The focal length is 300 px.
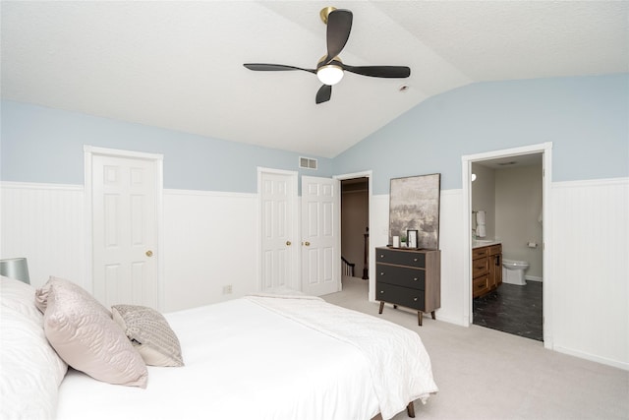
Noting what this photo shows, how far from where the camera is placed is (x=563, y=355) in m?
2.88

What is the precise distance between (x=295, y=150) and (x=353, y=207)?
299 centimetres

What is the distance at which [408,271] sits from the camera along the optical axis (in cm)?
379

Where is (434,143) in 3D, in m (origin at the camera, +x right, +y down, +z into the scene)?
(1.65, -0.92, 4.05)

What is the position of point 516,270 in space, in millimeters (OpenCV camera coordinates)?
(3861, 1146, 5656)

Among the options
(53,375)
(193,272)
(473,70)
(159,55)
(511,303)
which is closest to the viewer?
(53,375)

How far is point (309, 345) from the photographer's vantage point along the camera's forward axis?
1663mm

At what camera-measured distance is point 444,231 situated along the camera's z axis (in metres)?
3.94

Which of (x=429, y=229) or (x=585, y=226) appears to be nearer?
(x=585, y=226)

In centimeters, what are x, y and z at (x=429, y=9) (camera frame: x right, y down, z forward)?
(85, -147, 217)

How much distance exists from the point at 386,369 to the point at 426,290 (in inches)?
85.9

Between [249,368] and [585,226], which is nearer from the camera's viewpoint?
[249,368]

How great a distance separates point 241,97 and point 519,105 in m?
3.11

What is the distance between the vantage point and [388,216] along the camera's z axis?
4555 millimetres

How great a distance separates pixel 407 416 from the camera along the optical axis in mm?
2020

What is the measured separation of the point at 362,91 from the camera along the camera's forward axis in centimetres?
369

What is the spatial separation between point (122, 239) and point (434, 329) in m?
3.85

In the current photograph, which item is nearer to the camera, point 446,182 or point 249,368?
point 249,368

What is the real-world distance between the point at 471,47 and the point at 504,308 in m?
3.59

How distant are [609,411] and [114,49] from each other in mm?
4624

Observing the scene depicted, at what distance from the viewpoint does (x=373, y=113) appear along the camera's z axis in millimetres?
4262

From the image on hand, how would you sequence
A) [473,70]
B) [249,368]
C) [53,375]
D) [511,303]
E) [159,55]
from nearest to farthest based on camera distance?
[53,375], [249,368], [159,55], [473,70], [511,303]

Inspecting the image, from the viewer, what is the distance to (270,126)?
13.3 ft
